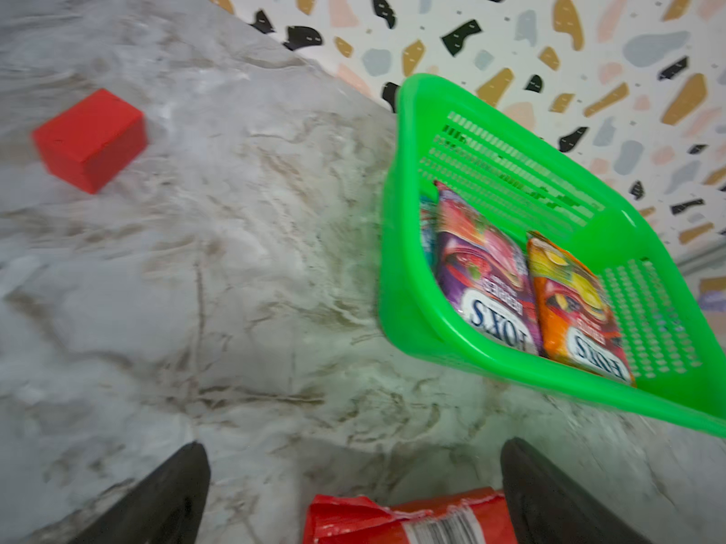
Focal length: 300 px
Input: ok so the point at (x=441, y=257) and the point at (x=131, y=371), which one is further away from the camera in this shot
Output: The point at (x=441, y=257)
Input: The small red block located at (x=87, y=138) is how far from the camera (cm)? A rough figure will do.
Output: 18 centimetres
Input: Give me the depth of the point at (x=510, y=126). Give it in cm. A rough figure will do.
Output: 32 centimetres
